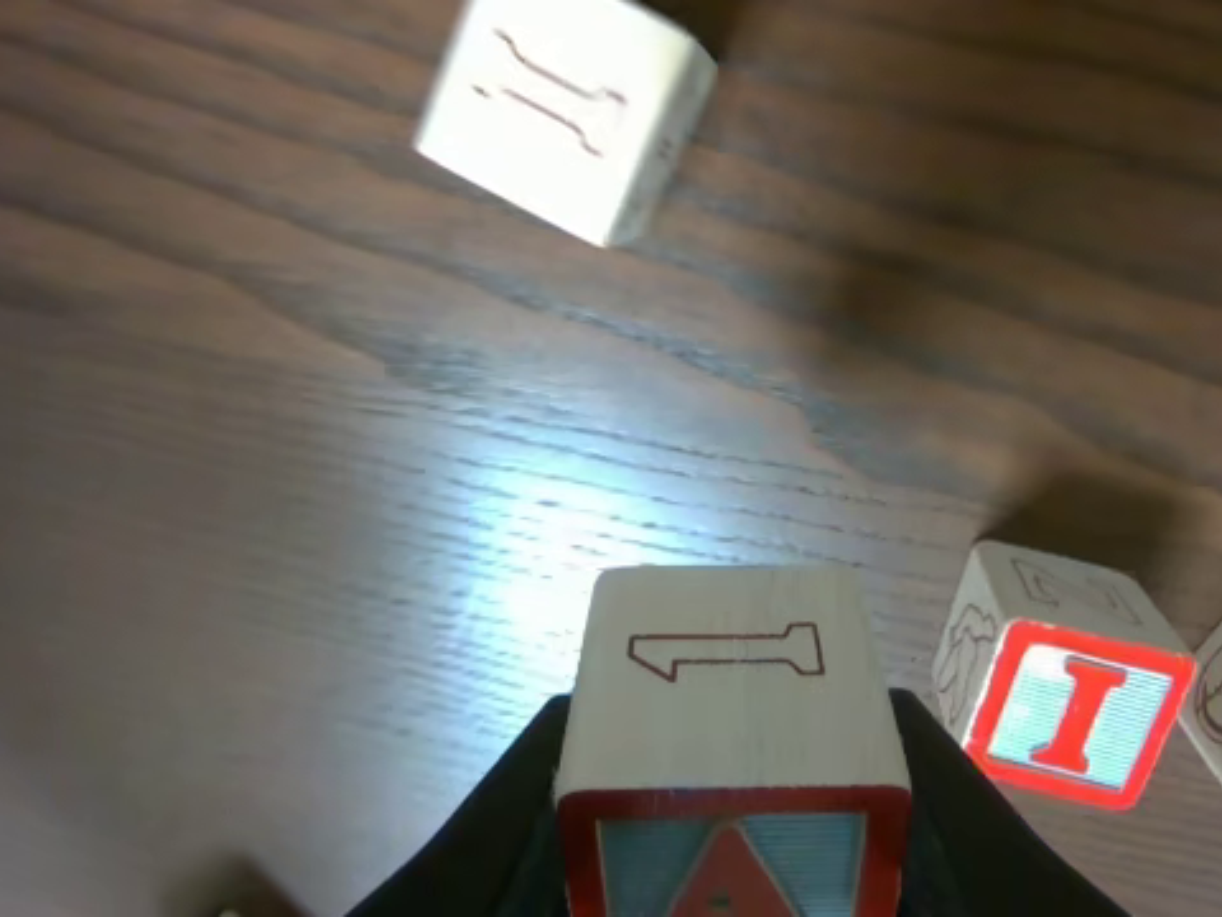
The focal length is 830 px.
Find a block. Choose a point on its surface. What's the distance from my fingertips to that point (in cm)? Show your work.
Where the fingertips would meet: at (719, 758), depth ≈ 9.5 cm
Block: at (731, 788), depth ≈ 7.3 cm
Forward = object depth − fingertip depth = 7.3 − 9.5 = -2.2 cm
Right of the fingertips ≈ 0.1 cm
Down from the fingertips ≈ -0.5 cm
Total distance = √(forward² + right² + down²) = √((-2.2)² + 0.1² + (-0.5)²) = 2.3 cm
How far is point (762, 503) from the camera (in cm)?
15.5
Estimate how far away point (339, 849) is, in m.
0.19
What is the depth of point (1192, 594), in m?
0.15
